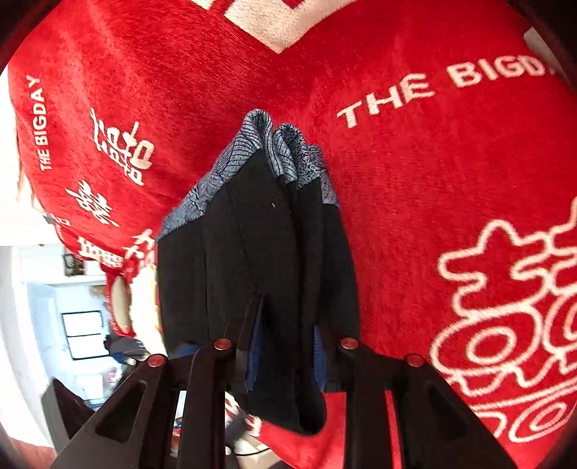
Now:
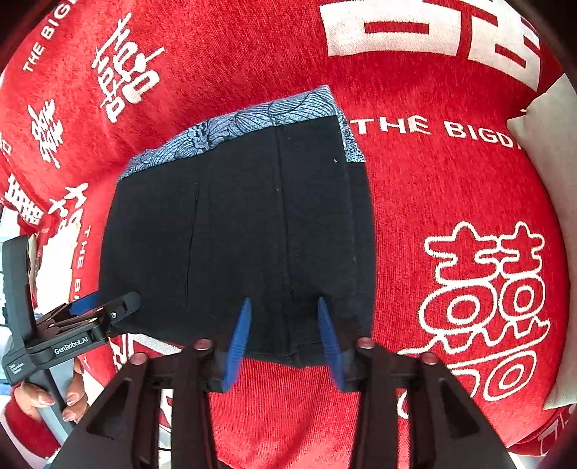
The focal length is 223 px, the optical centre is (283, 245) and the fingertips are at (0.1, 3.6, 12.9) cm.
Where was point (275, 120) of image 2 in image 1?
[223, 177]
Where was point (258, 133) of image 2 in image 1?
[219, 193]
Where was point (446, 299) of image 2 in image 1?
[468, 335]
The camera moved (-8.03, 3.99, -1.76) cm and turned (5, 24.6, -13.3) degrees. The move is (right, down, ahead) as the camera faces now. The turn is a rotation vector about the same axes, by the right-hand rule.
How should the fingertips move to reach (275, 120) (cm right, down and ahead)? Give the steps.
Match in image 1: (223, 177)
Lens distortion: significant, but it mostly cancels in the depth
Without the rotation = (223, 177) rotated by (-5, -24.6, 13.3) degrees = (124, 158)
Parallax in x = 124 - 275 = -151 px
Pixels from centre = 124 - 283 = -159 px
Depth = (focal length * move right - pixels from centre * move ahead) / parallax = (223 * (-8.03) - (-159) * (-1.76)) / (-151) = (-1790.69 - 279.84) / (-151) = -2070.53 / (-151) = 13.7 cm
Right of the camera ≈ -0.6 cm
Down from the camera ≈ -8.7 cm
Offset = (right, down, depth) - fingertips = (-0.6, -8.7, 13.7) - (0.1, 3.6, 12.9) = (-0.7, -12.3, 0.8) cm
If I closed now, would that point be between the fingertips? no
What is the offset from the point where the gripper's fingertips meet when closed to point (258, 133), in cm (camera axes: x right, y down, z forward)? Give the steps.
Match in image 1: (219, 193)
Lens distortion: small
Without the rotation = (219, 193) rotated by (-5, -24.6, 13.3) degrees = (113, 174)
Parallax in x = 113 - 258 = -145 px
Pixels from centre = 113 - 283 = -170 px
Depth = (focal length * move right - pixels from centre * move ahead) / parallax = (223 * (-8.03) - (-170) * (-1.76)) / (-145) = (-1790.69 - 299.2) / (-145) = -2089.89 / (-145) = 14.4 cm
Right of the camera ≈ -1.8 cm
Down from the camera ≈ -8.0 cm
Offset = (right, down, depth) - fingertips = (-1.8, -8.0, 14.4) - (0.1, 3.6, 12.9) = (-1.9, -11.6, 1.5) cm
If I closed now, would that point be between the fingertips? no
